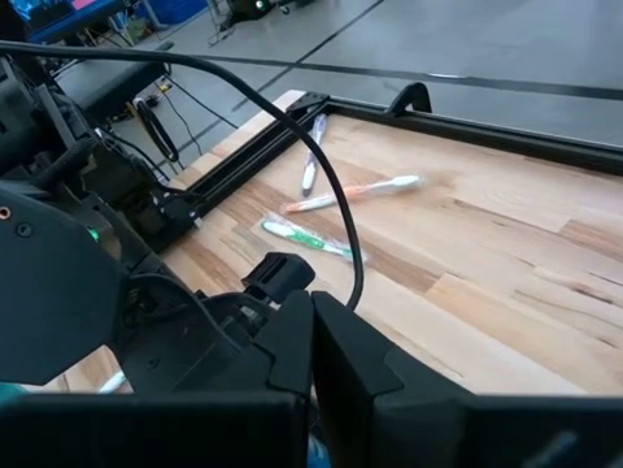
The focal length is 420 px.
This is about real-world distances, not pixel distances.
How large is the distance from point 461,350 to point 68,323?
32.5 cm

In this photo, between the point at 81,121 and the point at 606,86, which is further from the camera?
the point at 606,86

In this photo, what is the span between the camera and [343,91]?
2736 millimetres

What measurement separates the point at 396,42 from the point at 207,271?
2920 millimetres

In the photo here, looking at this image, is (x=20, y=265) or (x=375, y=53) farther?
(x=375, y=53)

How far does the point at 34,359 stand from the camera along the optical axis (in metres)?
0.145

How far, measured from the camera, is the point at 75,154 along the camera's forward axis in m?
0.196

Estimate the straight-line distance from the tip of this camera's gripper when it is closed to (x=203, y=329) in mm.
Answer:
104

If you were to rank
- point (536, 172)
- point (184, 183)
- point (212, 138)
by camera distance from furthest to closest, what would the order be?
point (212, 138), point (184, 183), point (536, 172)

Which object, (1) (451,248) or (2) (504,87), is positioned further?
(2) (504,87)

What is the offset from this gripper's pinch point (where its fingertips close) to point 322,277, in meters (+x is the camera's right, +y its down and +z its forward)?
(0.012, 0.031, 0.381)

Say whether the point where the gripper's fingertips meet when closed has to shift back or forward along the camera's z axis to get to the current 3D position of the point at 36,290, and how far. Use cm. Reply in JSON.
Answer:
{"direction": "forward", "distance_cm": 3.7}

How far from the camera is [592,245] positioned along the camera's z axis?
0.409 metres

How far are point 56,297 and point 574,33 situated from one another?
290.4 centimetres

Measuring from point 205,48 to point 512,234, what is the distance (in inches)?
188.57

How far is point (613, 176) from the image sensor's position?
45.8cm

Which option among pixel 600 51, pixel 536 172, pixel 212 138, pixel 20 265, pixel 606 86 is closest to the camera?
pixel 20 265

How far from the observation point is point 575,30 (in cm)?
241.0

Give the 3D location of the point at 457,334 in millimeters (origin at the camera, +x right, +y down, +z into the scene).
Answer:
(129, 90, 389)

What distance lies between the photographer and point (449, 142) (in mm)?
588

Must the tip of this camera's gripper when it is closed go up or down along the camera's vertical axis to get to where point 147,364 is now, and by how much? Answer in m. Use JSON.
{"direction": "down", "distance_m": 0.044}

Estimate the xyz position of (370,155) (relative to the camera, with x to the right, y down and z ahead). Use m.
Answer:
(0.084, -0.115, 0.629)

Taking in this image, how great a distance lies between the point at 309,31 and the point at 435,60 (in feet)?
5.114

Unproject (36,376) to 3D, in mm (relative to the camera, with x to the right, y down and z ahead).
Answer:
(-101, 53, 145)

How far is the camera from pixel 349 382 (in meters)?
0.071

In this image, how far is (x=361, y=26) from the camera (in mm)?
3460

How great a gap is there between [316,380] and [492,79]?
256.3 cm
